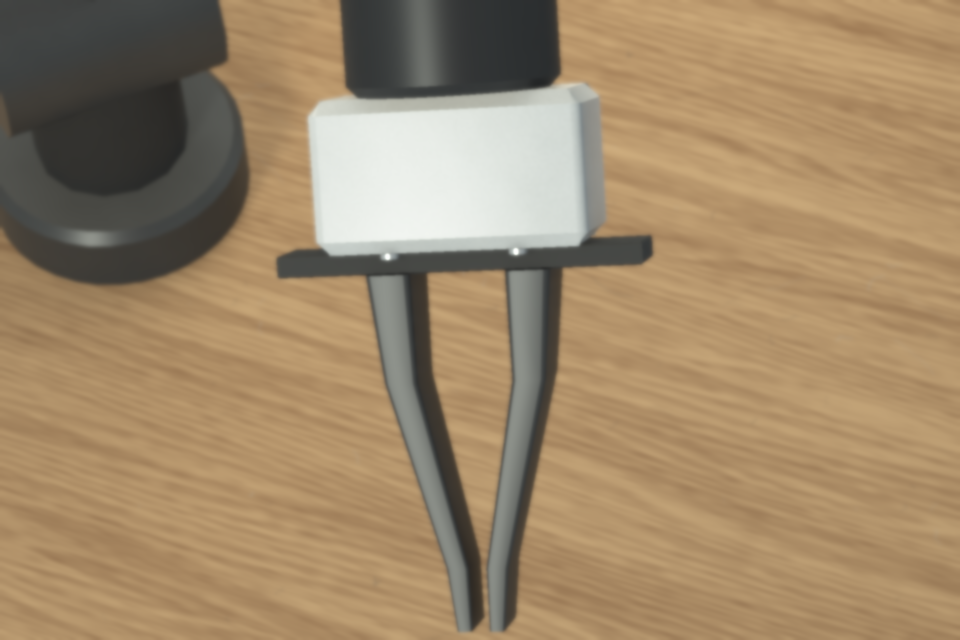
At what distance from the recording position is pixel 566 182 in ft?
2.339

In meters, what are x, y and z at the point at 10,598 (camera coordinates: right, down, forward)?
(-0.181, 0.107, 1.082)

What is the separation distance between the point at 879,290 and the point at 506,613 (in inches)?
17.79

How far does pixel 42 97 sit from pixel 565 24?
0.272 metres

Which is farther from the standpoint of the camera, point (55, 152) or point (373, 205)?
point (55, 152)

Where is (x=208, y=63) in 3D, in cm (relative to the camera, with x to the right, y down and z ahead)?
(-10.7, -10.1, 110.3)

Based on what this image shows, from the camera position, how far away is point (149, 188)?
1.154 m

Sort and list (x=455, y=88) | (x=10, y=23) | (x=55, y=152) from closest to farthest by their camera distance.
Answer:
(x=455, y=88) < (x=10, y=23) < (x=55, y=152)

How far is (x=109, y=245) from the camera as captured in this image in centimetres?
114.2

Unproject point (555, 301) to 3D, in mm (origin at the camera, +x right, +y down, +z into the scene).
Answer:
(20, -5, 735)

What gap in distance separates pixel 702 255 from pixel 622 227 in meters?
0.036

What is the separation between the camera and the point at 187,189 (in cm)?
115.3

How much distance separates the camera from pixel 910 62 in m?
1.228

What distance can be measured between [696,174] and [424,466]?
47.9cm

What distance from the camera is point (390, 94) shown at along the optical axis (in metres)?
0.712

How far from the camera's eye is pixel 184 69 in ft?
3.607

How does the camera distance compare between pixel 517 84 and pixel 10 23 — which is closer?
pixel 517 84

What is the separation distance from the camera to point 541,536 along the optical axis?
109.1 cm

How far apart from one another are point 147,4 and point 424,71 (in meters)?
0.388

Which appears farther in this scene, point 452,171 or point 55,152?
point 55,152

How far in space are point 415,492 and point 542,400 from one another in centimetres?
37.9

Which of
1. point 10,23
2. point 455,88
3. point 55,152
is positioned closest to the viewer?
point 455,88

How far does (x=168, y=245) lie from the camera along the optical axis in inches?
45.37
